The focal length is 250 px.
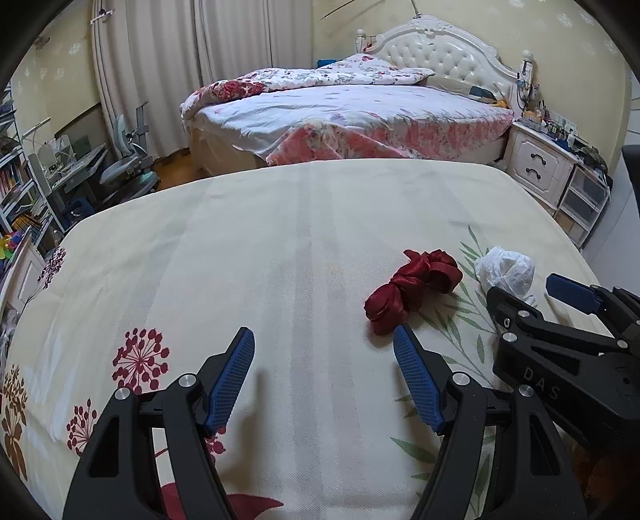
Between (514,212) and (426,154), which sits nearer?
(514,212)

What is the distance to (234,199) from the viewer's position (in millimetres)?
243

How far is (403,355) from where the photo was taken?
4.15 inches

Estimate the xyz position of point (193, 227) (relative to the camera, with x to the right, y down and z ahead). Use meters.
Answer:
(-0.128, -0.040, 0.215)

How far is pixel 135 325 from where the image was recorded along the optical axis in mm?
143

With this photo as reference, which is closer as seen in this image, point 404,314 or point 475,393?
point 475,393

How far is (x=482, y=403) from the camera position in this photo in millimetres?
58

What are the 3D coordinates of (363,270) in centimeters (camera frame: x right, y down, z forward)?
(2.7, 0.1, 17.0)

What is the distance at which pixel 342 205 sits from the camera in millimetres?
223

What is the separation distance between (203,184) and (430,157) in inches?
29.21

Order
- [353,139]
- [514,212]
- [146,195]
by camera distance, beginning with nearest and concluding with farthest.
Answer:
1. [514,212]
2. [146,195]
3. [353,139]

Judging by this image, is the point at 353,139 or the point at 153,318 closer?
the point at 153,318

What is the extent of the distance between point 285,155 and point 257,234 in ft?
0.834

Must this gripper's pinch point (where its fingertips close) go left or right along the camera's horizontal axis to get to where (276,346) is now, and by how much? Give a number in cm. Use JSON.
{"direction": "left", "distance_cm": 2.7}

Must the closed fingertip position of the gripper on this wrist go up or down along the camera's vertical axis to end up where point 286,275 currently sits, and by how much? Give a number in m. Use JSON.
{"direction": "up", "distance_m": 0.030}

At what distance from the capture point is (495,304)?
0.126m

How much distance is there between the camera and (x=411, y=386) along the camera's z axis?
92mm

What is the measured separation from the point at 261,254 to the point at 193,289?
2.36 inches

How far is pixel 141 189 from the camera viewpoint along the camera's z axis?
4.919ft

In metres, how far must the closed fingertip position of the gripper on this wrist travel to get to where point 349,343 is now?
0.017

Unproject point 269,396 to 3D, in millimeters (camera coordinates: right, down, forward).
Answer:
(-28, 67, 115)

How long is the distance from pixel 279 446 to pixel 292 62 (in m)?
3.239

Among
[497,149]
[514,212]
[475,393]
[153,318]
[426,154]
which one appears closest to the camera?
[475,393]

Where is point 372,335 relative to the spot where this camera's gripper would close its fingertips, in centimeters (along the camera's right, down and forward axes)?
(2.8, 0.4, 0.6)

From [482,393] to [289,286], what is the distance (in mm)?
130

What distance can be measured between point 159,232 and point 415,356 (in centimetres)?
25.7

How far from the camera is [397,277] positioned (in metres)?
0.136
